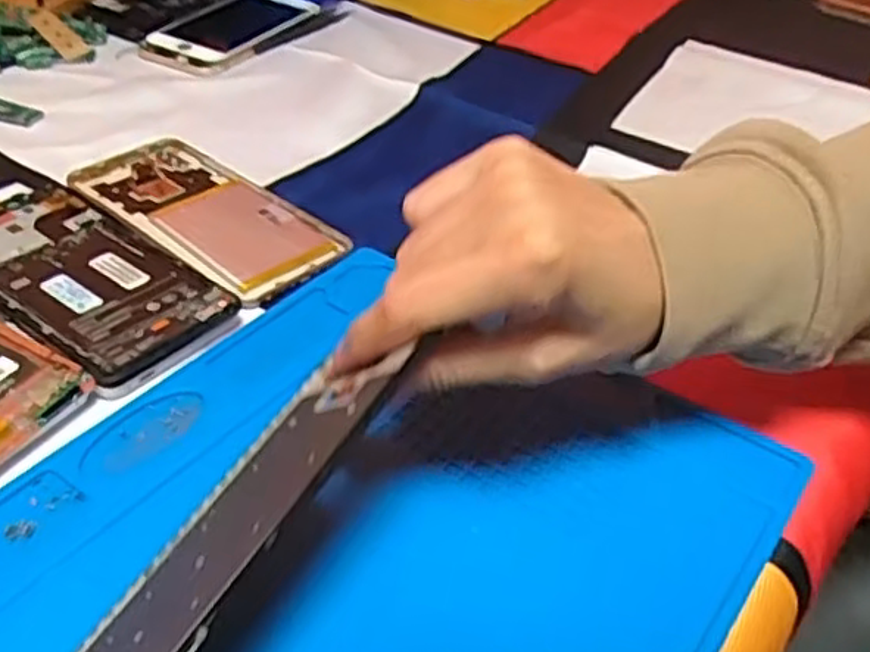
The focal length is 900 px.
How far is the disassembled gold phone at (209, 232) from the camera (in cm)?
46.9
